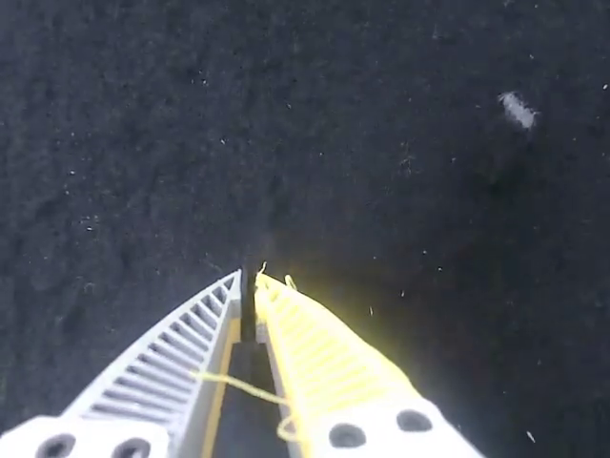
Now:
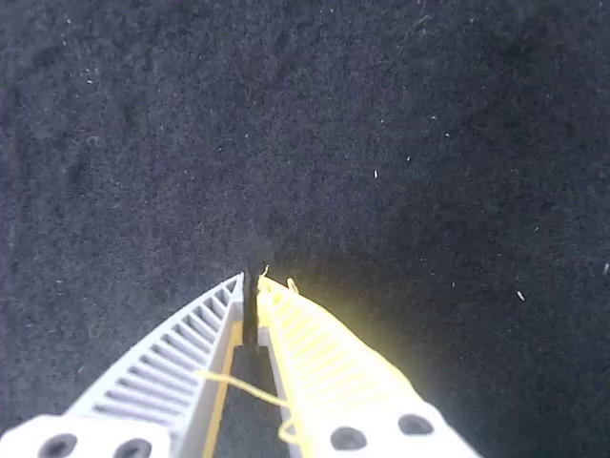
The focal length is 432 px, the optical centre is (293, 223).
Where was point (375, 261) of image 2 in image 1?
hidden
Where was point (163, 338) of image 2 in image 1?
on the gripper
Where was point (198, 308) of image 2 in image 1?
on the gripper
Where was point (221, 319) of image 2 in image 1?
on the gripper
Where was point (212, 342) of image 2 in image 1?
on the gripper
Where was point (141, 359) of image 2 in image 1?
on the gripper
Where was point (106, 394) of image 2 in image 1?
on the gripper
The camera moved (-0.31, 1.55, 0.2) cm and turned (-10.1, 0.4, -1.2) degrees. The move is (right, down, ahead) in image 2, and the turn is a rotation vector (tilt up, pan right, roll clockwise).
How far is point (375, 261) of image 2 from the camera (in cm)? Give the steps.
Match in image 1: hidden, so can't triangulate
Estimated depth ≈ 13.1 cm
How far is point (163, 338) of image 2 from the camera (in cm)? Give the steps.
Match in image 1: it moves with the camera, so can't triangulate
Estimated depth ≈ 9.7 cm
